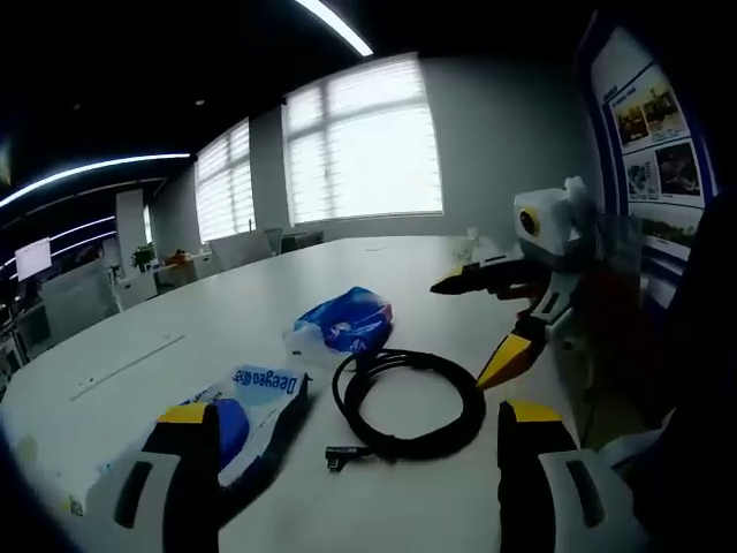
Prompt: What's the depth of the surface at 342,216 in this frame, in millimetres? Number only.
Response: 2425

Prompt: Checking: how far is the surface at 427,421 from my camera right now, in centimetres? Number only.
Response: 17.5

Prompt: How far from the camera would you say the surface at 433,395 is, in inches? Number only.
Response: 8.0

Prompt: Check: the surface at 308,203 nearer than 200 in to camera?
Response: Yes.

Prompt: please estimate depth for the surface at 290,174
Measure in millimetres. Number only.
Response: 2541

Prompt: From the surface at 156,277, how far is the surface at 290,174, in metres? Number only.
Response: 4.054

